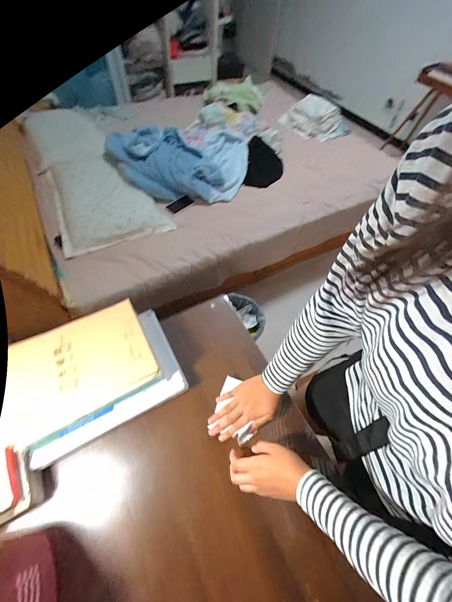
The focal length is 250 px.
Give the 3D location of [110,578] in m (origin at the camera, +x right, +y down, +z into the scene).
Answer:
(-0.190, 0.457, 0.414)

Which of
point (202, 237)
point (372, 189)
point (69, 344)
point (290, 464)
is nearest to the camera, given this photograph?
point (290, 464)

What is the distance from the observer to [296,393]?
2.239ft

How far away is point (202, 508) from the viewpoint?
50.8 cm

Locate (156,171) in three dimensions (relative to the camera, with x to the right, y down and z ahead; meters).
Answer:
(-0.378, -0.705, 1.374)

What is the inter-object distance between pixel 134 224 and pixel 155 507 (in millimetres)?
1110

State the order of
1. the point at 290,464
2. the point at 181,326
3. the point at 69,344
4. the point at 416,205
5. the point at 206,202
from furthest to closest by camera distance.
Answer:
the point at 206,202 > the point at 181,326 > the point at 69,344 > the point at 290,464 > the point at 416,205

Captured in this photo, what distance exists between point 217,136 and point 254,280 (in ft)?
3.163

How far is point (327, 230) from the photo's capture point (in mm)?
1533

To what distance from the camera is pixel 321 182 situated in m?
1.553

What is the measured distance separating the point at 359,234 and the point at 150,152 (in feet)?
4.657

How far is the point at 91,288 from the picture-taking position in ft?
3.489

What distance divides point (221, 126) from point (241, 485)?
1962 millimetres

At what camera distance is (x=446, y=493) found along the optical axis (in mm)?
193

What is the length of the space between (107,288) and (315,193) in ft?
4.029

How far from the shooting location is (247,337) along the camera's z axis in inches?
25.51

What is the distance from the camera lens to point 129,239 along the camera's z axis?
113.7 centimetres

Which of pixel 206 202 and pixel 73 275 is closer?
pixel 73 275

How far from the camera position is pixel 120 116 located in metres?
1.889

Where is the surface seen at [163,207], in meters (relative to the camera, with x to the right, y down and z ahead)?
(-0.327, -0.494, 1.325)

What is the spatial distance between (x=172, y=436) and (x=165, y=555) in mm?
186

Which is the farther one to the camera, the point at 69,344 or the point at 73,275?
the point at 73,275
